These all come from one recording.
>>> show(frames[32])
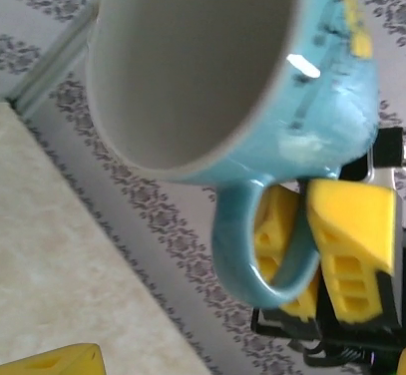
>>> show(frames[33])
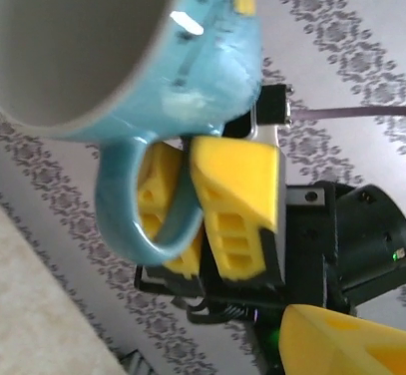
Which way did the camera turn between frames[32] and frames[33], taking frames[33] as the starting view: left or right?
left

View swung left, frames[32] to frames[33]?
no

